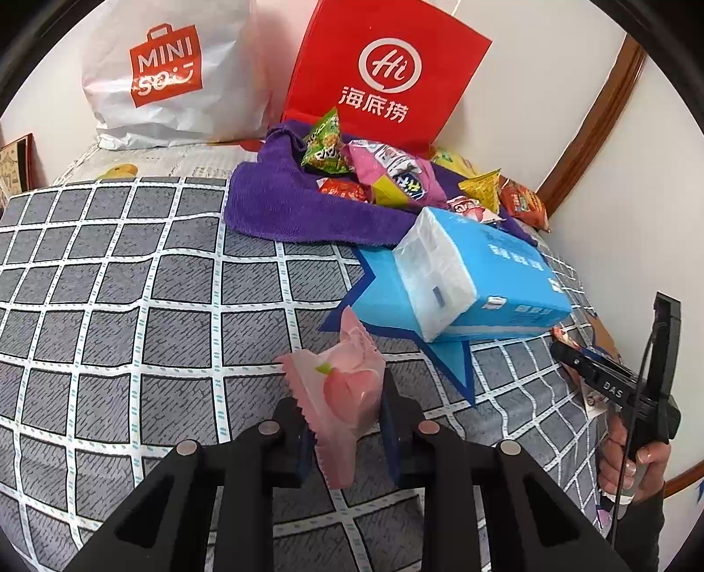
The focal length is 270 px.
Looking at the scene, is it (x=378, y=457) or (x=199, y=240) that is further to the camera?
(x=199, y=240)

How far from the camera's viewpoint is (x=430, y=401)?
0.478 ft

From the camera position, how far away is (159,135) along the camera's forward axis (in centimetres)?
23.3

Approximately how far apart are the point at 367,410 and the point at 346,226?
13.2cm

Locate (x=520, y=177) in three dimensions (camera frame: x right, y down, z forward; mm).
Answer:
(436, -291, 573)

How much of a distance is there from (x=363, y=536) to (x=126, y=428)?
0.115 metres

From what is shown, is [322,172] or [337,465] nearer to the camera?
[337,465]

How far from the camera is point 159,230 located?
0.508 ft

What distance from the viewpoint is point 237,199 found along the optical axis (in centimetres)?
17.5

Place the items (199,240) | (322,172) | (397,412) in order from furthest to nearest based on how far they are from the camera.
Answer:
(322,172), (199,240), (397,412)

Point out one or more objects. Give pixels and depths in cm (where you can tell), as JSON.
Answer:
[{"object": "red paper bag", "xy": [383, 73], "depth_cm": 27.7}, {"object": "blue tissue pack", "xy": [480, 282], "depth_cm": 14.7}, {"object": "pink peach snack packet", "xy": [340, 397], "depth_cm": 9.5}, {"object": "purple towel", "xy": [285, 207], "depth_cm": 17.6}, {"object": "grey checked bedcover", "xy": [130, 335], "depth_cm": 10.5}, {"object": "white Miniso bag", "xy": [170, 73]}]

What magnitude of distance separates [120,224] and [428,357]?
0.239 metres

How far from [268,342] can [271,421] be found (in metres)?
0.063

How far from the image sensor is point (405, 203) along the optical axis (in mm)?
210

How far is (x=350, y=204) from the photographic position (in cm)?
18.8

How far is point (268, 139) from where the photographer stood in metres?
0.237

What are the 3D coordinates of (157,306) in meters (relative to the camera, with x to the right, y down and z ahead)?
(-0.106, 0.009, 0.122)

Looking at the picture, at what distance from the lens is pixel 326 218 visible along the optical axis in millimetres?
186
